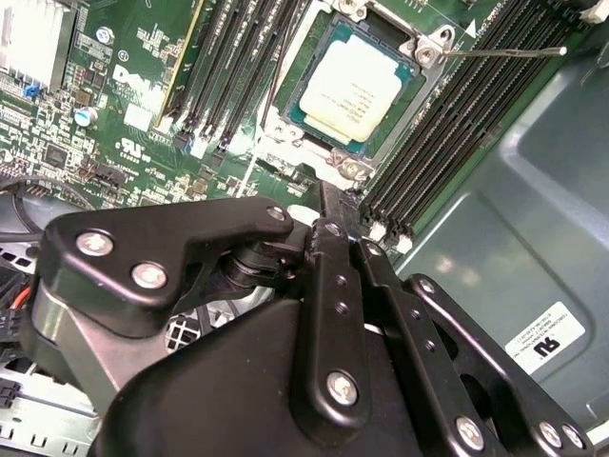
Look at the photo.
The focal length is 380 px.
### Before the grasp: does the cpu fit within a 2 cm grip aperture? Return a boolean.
false

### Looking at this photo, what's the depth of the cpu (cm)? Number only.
19.2

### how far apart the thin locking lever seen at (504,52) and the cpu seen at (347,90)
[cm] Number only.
7.3

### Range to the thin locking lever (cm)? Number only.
14.6

